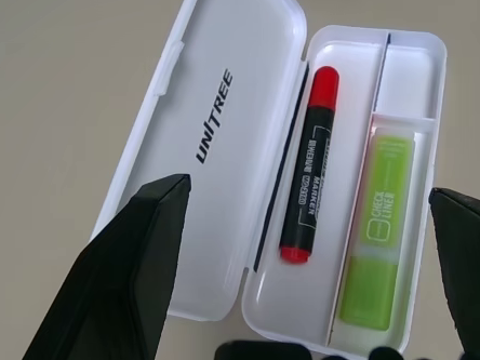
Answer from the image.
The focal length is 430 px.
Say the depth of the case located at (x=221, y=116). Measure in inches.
9.0 in

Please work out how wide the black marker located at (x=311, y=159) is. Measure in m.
0.017 m

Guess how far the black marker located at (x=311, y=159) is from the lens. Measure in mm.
248 mm

